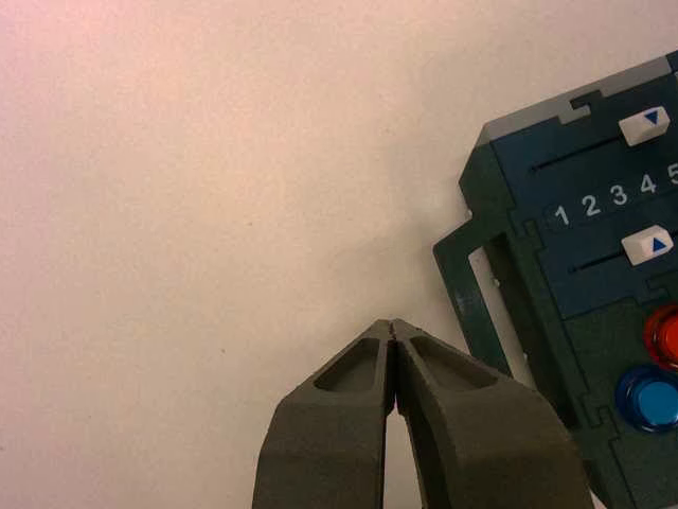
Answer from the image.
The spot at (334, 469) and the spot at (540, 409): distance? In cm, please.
Close to 3.8 centimeters.
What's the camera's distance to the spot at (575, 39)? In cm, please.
It's 31.8 centimeters away.
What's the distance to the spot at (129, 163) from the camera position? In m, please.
About 0.360 meters.
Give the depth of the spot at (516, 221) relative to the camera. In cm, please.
That's 23.1 centimeters.
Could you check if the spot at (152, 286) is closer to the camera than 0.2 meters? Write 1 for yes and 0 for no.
0
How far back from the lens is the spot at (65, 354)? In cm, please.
Roughly 35.5 centimeters from the viewpoint.
